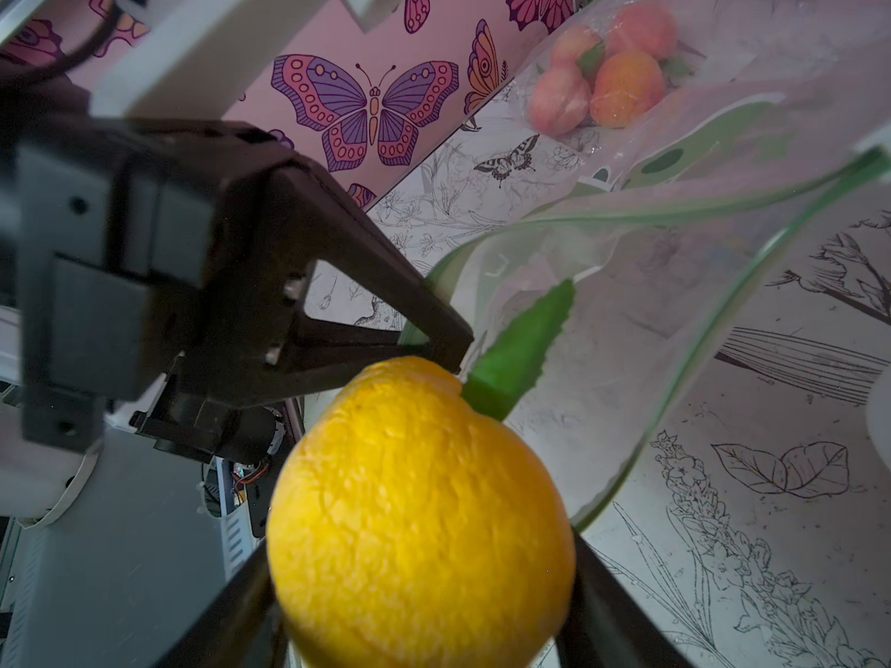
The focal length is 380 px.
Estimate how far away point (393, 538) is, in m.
0.066
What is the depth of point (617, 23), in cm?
42.1
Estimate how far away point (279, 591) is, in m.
0.069
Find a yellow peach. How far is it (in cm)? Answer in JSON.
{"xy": [416, 509], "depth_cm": 6.7}
